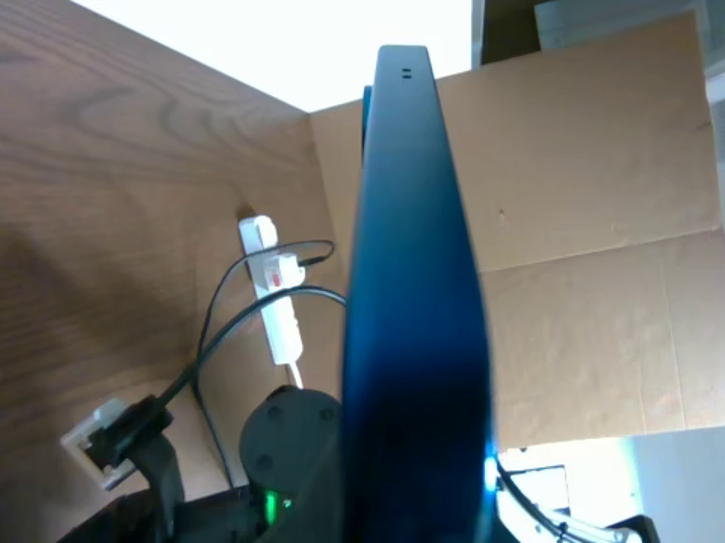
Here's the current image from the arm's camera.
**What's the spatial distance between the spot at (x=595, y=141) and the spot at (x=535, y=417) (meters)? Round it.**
0.58 meters

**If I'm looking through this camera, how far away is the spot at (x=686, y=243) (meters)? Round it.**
0.91 meters

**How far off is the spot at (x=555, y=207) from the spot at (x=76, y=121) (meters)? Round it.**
0.82 meters

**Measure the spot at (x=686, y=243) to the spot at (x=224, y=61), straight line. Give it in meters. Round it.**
0.88 meters

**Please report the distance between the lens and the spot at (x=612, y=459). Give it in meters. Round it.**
3.01 meters

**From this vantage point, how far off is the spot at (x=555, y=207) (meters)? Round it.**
0.95 meters

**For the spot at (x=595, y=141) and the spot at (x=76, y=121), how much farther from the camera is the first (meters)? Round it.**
0.49 meters

